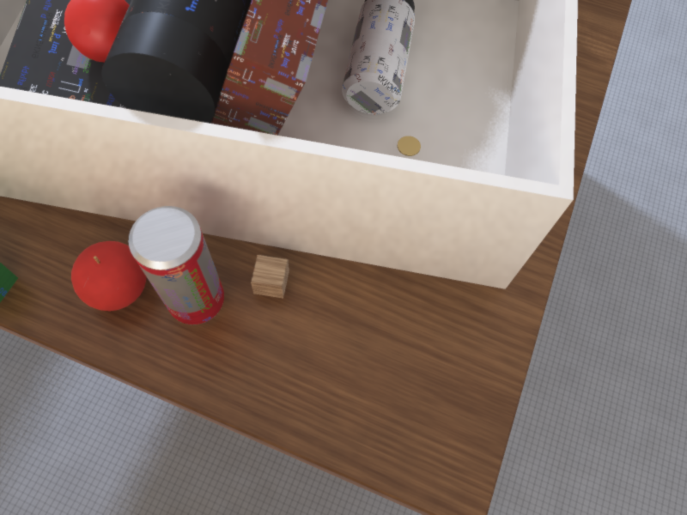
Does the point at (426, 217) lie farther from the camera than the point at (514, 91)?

no

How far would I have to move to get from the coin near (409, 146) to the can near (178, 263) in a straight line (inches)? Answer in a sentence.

The Euclidean distance from the coin near (409, 146) to the can near (178, 263) measures 12.1 inches.

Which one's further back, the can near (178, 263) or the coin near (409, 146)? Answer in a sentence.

In this photo, of the can near (178, 263) and the coin near (409, 146), the more distant one is the coin.

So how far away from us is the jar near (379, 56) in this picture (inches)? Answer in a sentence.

The camera sees the jar near (379, 56) at a depth of 24.2 inches.

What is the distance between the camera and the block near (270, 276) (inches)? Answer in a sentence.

The distance between the lens and the block near (270, 276) is 21.5 inches.

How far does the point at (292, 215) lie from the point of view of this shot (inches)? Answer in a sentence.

Looking through the camera, the point at (292, 215) is about 20.8 inches away.

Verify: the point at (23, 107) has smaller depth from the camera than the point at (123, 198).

yes

